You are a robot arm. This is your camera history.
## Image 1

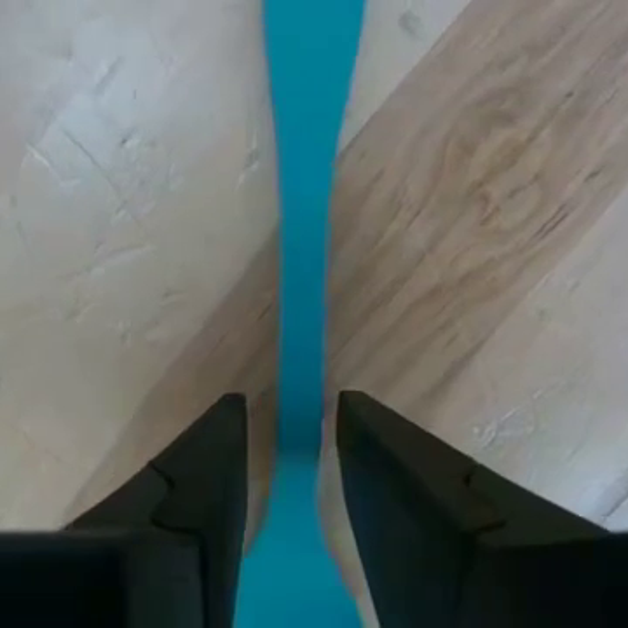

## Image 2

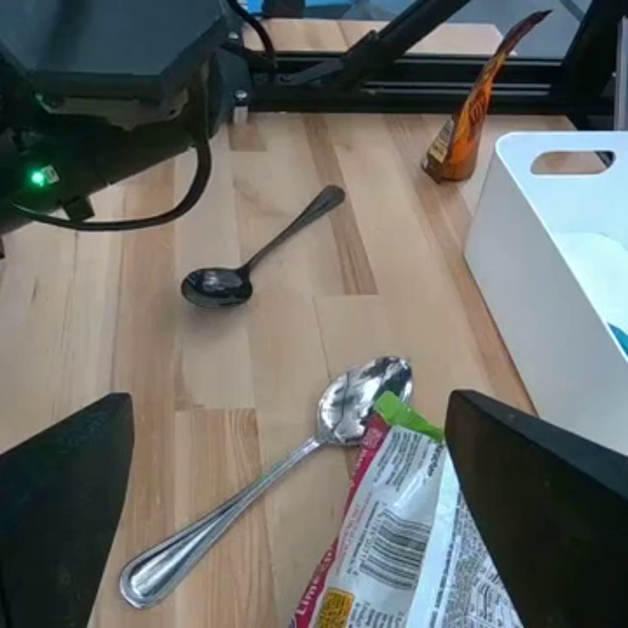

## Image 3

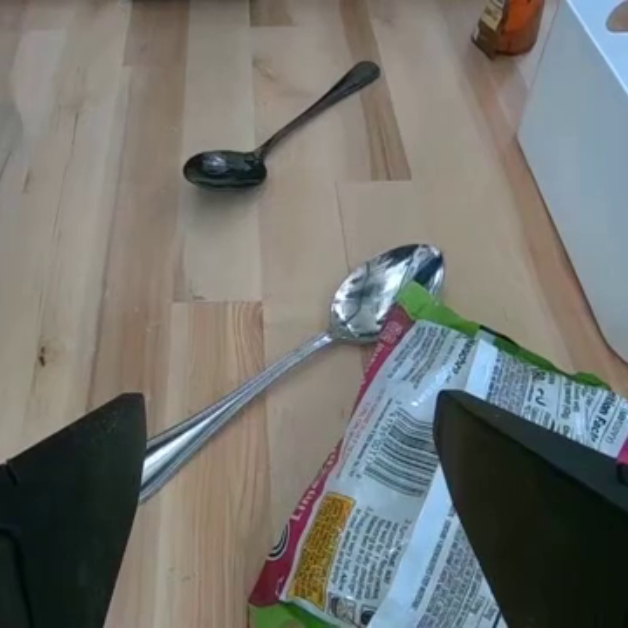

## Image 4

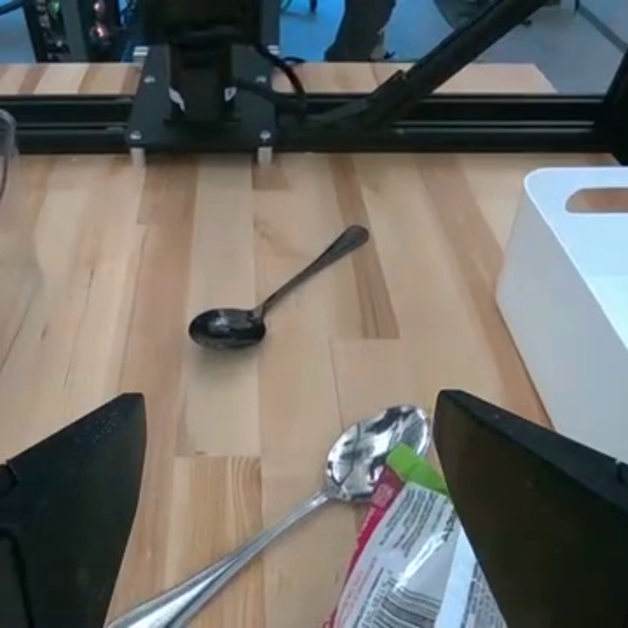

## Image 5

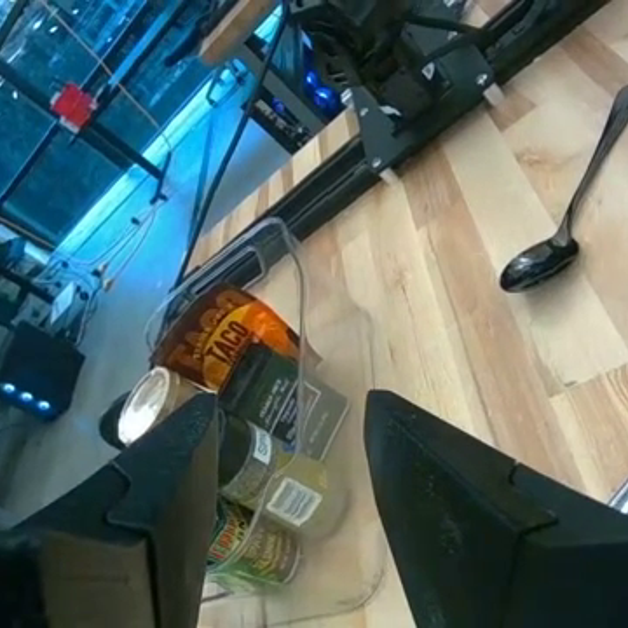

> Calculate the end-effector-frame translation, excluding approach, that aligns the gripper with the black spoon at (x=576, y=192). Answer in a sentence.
To center the black spoon at (x=576, y=192) on the tool axis, the gripper moves 7.7 in right and 0.4 in up.
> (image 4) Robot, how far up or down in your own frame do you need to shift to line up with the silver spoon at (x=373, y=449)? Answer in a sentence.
In the wrist view, the vertical jog that puts the tool tip in line with the silver spoon at (x=373, y=449) is 3.7 in down.
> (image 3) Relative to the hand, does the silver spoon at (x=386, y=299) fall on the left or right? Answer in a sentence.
Measured against the claw, the silver spoon at (x=386, y=299) lies right.
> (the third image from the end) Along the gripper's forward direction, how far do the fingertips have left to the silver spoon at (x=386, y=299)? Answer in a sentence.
For the fingertips to be even with the silver spoon at (x=386, y=299), the arm must advance 5.7 in.
